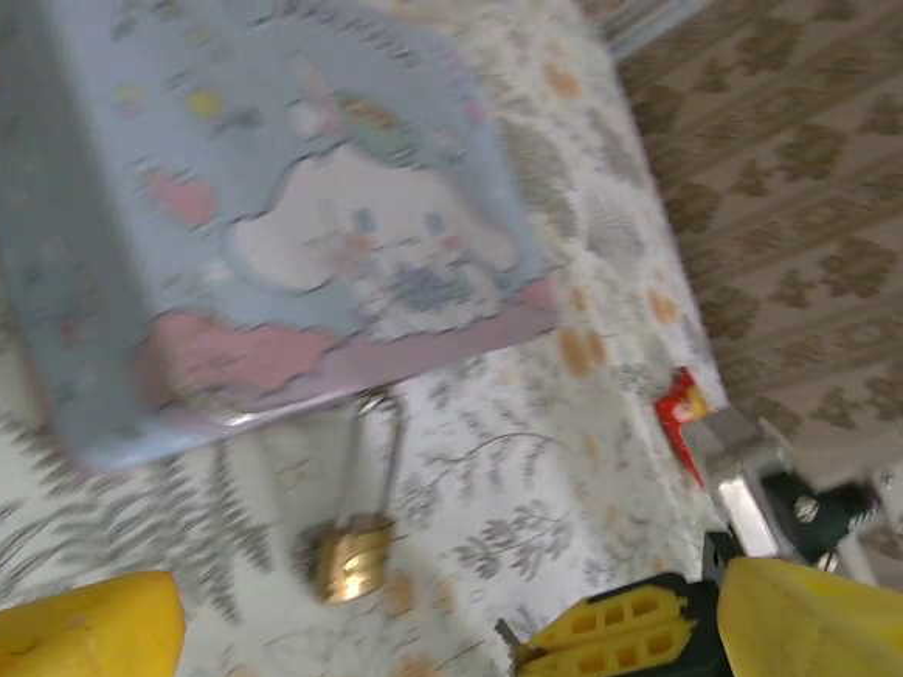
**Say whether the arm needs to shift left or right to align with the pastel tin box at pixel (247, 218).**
Left.

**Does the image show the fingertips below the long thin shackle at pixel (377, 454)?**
Yes.

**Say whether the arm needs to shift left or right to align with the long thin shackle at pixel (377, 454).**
Left.

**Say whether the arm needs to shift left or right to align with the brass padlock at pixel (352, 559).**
Left.

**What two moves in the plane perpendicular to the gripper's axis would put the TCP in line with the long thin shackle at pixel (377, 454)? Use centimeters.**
3 cm to the left / 7 cm down.

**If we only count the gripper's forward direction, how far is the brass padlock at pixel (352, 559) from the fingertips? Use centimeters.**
Approx. 9 cm.

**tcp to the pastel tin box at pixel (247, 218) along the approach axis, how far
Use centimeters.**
Approx. 7 cm.

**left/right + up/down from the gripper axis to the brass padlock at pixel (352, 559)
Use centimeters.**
3 cm to the left / 7 cm down.

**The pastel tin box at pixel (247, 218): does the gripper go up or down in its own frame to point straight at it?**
Up.

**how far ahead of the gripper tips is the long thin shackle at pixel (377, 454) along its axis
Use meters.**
Approx. 0.14 m.

